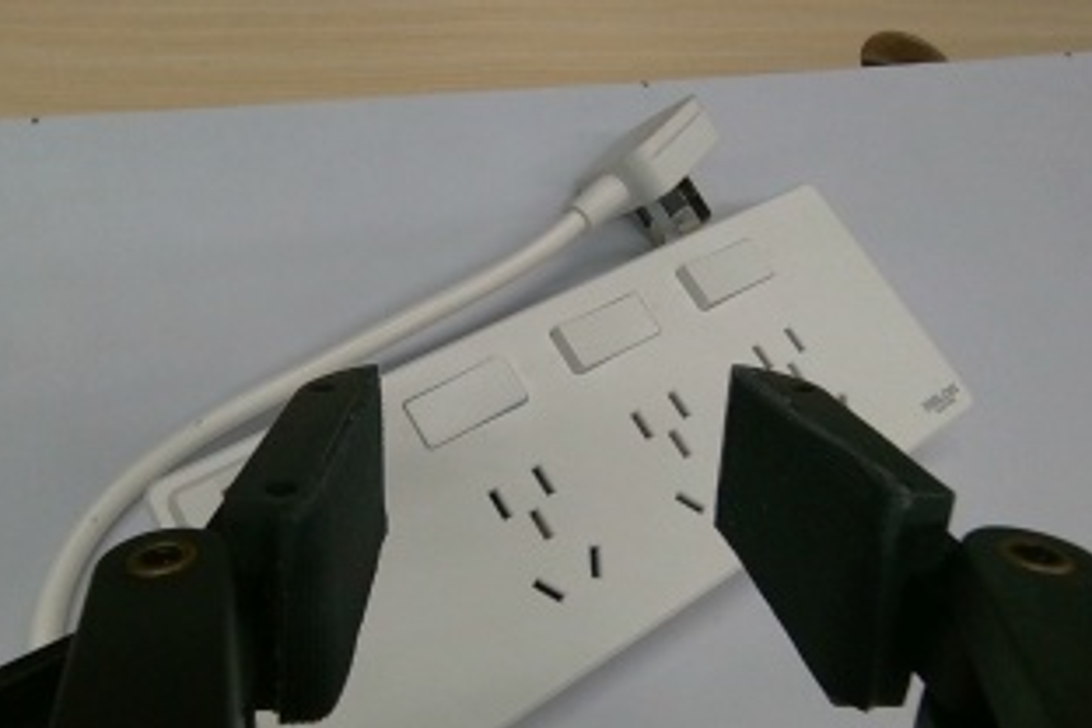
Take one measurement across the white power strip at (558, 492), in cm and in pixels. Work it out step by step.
Physical span ~ 8.4 cm
Edge pixels: (458, 343), (650, 627)
Span in the image = sqrt((650 - 458)**2 + (627 - 343)**2) = 343 px
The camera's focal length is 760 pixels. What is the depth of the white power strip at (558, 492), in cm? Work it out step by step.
Depth = focal length * physical span / span in the image = 760 * 8.4 / 343 = 18.6 cm
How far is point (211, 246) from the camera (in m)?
0.217
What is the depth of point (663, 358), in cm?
20.4
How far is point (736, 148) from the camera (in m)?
0.271
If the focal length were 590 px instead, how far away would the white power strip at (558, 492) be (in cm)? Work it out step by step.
Depth = focal length * physical span / span in the image = 590 * 8.4 / 343 = 14.4 cm
